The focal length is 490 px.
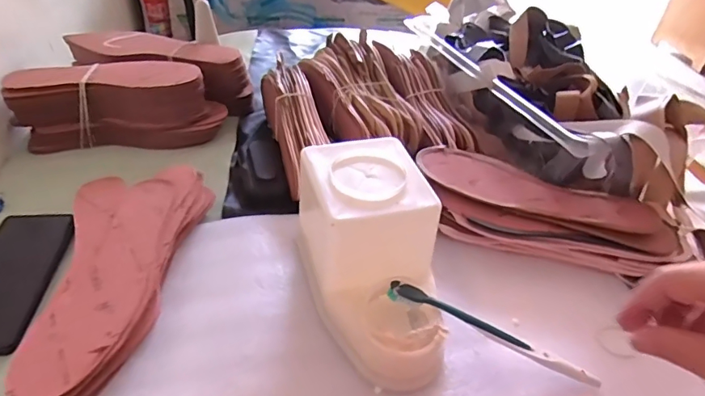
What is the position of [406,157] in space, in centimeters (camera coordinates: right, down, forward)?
(4.9, -3.7, 44.3)

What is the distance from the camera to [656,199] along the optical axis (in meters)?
0.531

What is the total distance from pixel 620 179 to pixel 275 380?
0.415 m

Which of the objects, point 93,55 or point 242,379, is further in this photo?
point 93,55

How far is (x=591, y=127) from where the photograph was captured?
21.67 inches

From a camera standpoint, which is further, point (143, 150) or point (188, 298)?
point (143, 150)

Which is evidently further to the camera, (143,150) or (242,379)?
(143,150)

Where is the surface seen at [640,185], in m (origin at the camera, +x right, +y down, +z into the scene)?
(0.316, -0.014, 0.533)

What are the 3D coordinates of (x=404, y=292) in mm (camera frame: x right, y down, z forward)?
(43, 77, 396)

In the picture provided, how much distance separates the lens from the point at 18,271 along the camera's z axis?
0.584 metres

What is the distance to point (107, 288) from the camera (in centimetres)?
41.7

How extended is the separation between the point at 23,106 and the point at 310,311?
0.475m

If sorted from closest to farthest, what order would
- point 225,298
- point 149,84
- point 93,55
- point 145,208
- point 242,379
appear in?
point 242,379 → point 225,298 → point 145,208 → point 149,84 → point 93,55

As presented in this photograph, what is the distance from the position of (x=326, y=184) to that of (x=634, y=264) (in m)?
0.323

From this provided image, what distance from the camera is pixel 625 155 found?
1.687 feet

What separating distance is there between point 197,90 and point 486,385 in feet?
1.589

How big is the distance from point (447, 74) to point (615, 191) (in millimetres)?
305

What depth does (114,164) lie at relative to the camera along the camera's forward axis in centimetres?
63.3

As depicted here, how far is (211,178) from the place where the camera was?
598mm

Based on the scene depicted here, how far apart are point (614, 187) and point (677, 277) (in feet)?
0.833

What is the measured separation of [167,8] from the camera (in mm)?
1113

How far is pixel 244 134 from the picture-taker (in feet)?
2.216

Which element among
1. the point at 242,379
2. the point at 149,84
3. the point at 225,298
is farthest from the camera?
the point at 149,84
